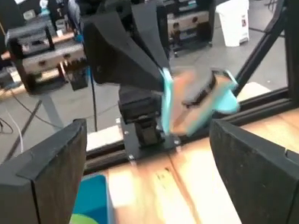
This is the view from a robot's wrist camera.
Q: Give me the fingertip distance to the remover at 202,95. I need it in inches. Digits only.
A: 2.3
